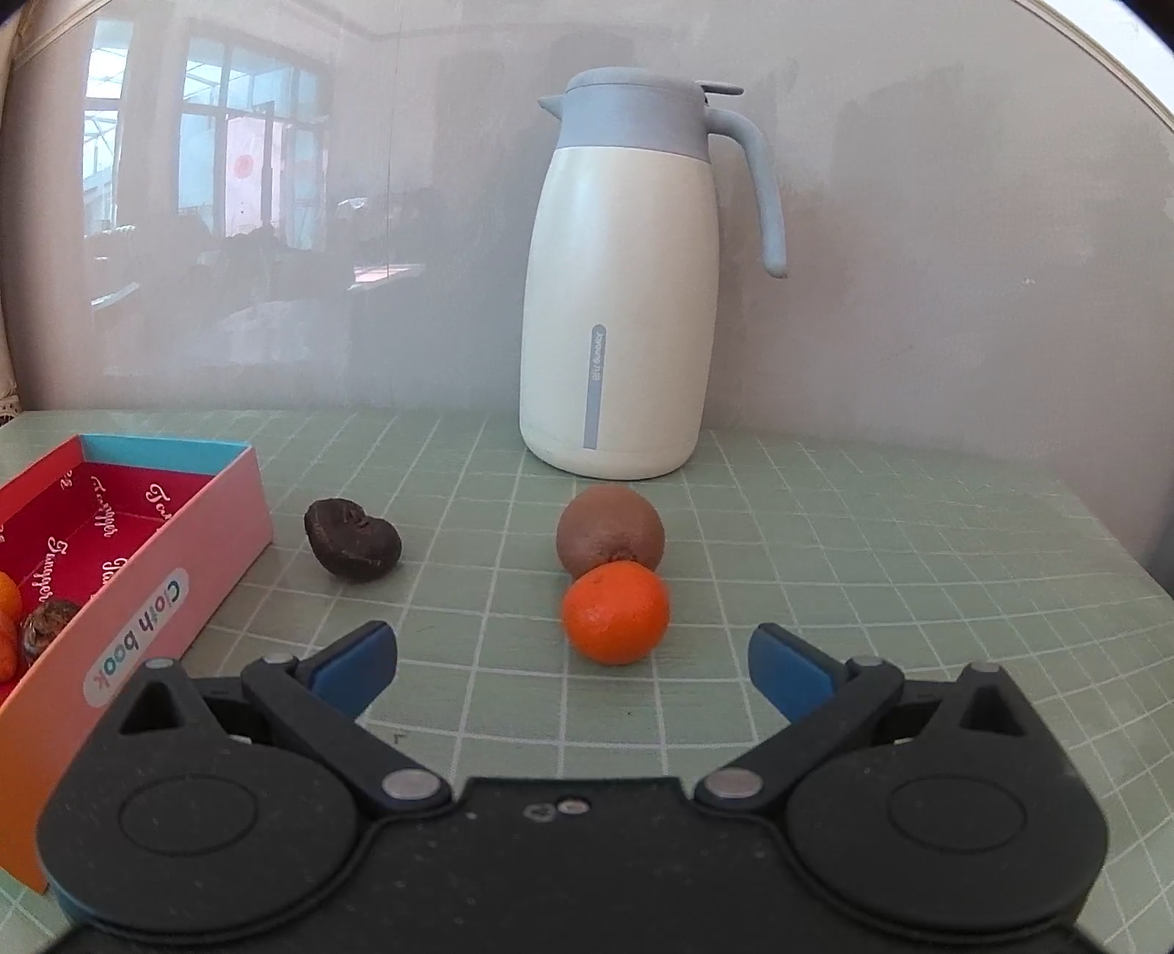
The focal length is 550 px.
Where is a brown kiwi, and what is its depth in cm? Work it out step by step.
Pixel: (611, 540)
Edge pixels: (556, 535), (662, 523)
Apparent span = √((662 − 556)² + (535 − 523)²) = 107 px
True span ≈ 4.7 cm
Depth = focal length × true span ÷ apparent span = 550 × 4.7 ÷ 107 = 24.2 cm
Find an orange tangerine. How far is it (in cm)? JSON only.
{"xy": [615, 613], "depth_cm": 19.6}
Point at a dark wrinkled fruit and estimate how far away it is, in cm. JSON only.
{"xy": [353, 549], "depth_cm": 23.4}
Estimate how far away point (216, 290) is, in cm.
41.2
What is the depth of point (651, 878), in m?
0.043
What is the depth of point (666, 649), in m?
0.223
